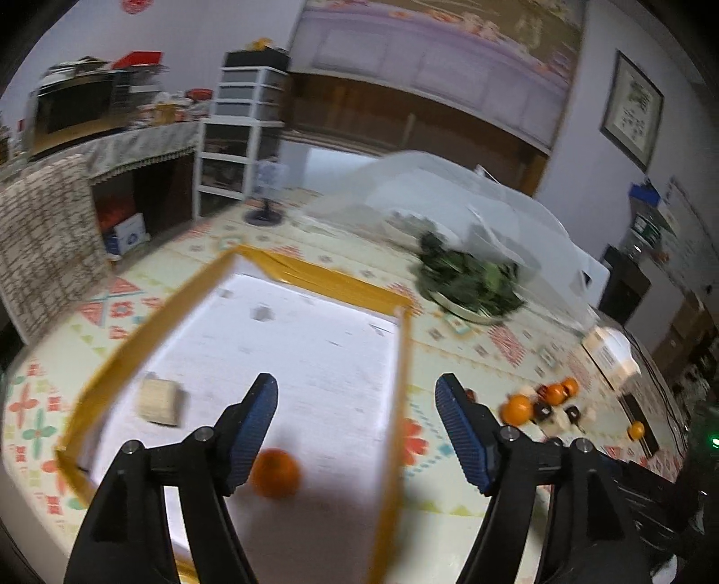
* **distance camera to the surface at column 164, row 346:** 22 cm
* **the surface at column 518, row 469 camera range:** 5 cm
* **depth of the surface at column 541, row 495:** 18 cm
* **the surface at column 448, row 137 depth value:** 126 cm
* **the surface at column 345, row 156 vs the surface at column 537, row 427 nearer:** the surface at column 537, row 427
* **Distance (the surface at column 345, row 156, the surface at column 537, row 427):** 94 cm
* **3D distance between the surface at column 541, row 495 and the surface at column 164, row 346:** 41 cm
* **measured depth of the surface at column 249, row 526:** 13 cm
